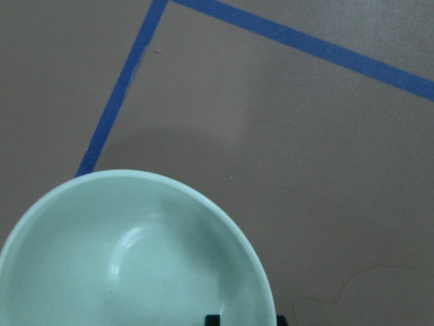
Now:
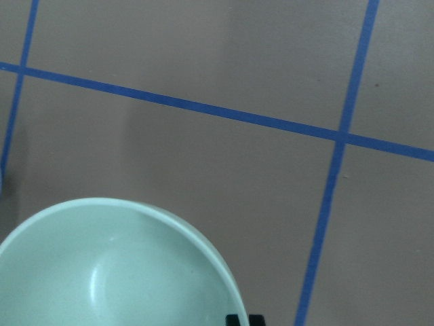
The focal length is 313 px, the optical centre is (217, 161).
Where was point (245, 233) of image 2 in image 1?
[5, 119]
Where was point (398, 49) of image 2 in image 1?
out of view
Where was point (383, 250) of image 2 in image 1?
[188, 170]
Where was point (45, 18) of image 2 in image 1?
out of view
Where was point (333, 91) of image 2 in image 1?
out of view
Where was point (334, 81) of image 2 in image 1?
out of view
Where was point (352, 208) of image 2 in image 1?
[158, 99]
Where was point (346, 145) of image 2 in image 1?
[168, 1]
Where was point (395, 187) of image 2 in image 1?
[224, 75]
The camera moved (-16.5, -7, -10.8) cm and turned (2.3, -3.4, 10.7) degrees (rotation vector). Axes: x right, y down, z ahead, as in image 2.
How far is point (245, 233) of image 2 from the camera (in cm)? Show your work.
Same point in image 1: (5, 119)
Lens distortion: small
Corrected for the turn = (5, 119) rotated by (-2.3, 3.4, -10.7) degrees = (29, 170)
Disparity in x = 29 - 245 = -216 px
Pixels from centre = 29 - 217 = -188 px
Depth = (focal length * move right - pixels from centre * move ahead) / disparity = (313 * (-16.5) - (-188) * (-10.8)) / (-216) = (-5164.5 - 2030.4) / (-216) = -7194.9 / (-216) = 33.3 cm
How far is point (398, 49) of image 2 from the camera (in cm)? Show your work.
Same point in image 1: out of view, so can't triangulate
Depth by eye: about 30.2 cm
